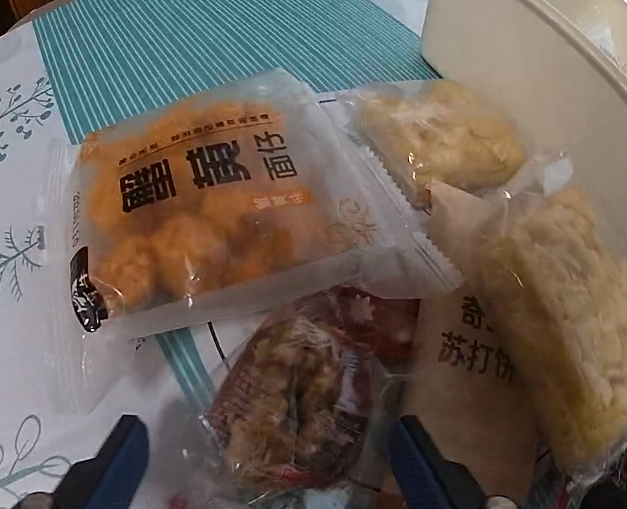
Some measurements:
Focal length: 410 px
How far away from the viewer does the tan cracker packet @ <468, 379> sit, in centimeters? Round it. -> 12cm
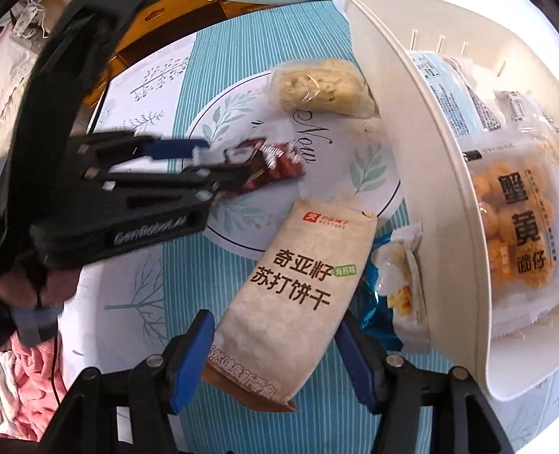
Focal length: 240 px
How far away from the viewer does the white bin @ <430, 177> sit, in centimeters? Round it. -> 11cm
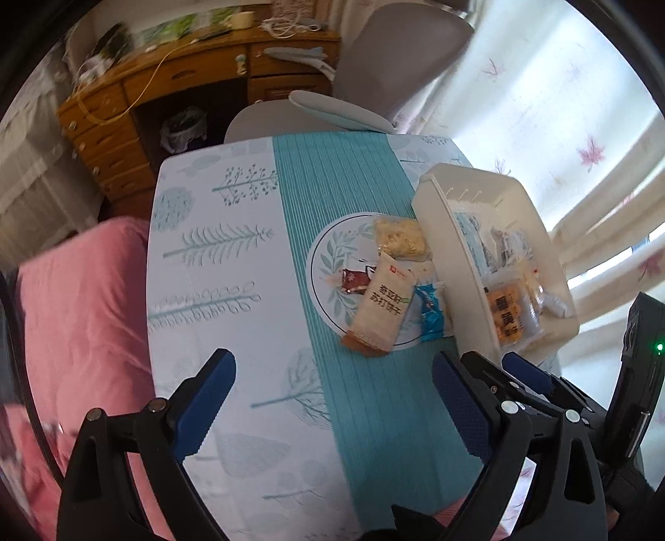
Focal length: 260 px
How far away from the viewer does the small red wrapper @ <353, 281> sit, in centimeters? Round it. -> 32cm
